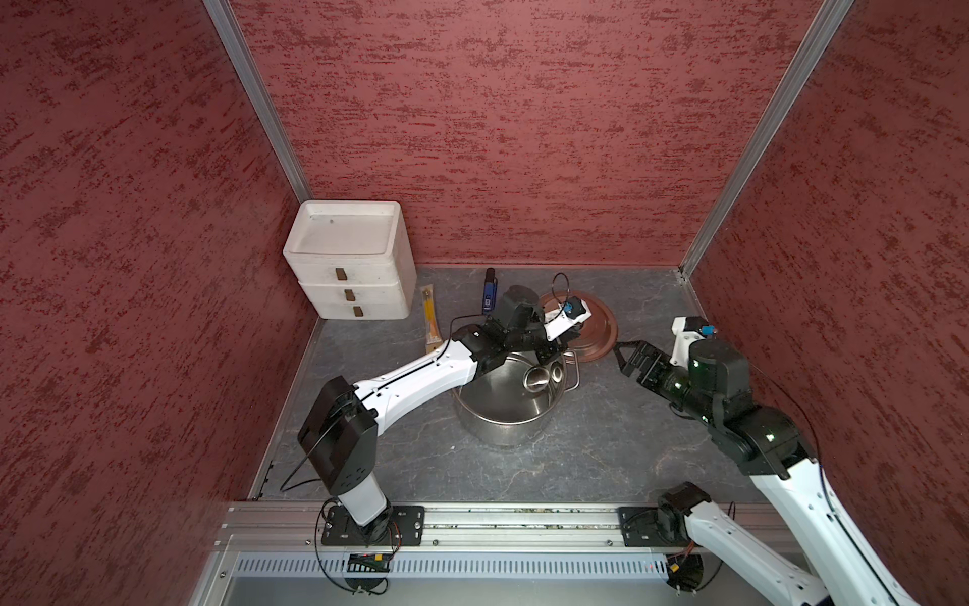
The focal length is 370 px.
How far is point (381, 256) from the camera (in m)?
0.911
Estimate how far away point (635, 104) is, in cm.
86.4
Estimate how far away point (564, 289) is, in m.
1.181
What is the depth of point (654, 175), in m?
1.006
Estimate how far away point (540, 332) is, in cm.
68.0
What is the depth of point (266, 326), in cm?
89.4
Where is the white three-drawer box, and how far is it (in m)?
(350, 259), 0.914 m
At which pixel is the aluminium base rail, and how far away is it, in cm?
(449, 528), 76.6 cm
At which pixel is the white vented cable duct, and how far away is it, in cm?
(316, 564), 71.0 cm
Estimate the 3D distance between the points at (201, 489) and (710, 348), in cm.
93.0
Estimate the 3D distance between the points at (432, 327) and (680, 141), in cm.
82.7
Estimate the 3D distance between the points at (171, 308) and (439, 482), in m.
0.611
